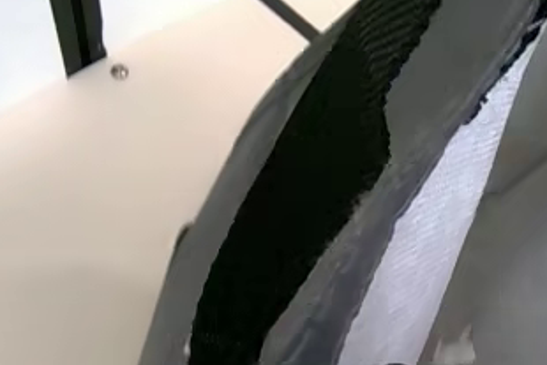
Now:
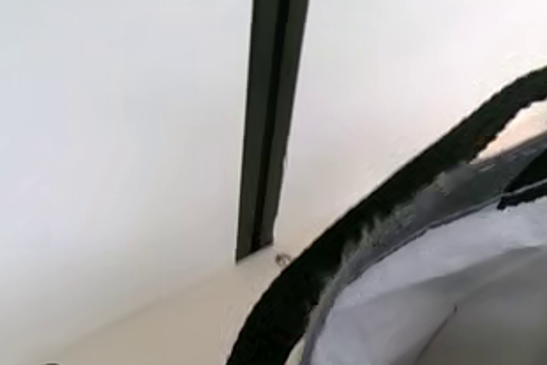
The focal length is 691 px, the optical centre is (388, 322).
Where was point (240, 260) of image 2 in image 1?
[72, 75]
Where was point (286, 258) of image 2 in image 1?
[123, 71]
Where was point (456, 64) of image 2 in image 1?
out of view
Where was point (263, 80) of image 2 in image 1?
out of view
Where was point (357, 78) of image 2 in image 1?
out of view
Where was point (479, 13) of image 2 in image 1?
out of view
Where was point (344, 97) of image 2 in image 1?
out of view
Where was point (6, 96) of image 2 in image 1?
out of view
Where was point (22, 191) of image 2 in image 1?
out of view
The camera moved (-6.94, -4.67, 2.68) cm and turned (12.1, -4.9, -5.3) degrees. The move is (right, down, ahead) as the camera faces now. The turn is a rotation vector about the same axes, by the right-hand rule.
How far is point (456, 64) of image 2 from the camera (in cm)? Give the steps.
Match in image 1: out of view, so can't triangulate
Estimated depth: about 60.8 cm
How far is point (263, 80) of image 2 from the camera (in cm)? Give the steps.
Match in image 1: out of view, so can't triangulate
Estimated depth: about 45.3 cm
